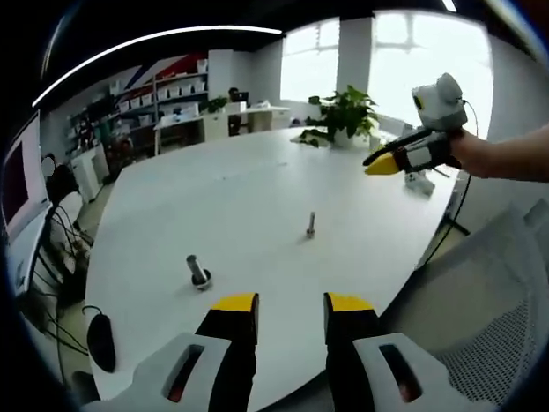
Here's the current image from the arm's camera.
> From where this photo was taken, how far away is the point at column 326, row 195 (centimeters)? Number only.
53.2
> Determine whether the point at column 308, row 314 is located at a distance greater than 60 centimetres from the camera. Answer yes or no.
no
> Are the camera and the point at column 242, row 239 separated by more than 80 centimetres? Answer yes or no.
no
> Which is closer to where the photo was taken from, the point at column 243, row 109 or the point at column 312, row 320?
point at column 312, row 320
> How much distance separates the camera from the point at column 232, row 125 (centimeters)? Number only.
377.0
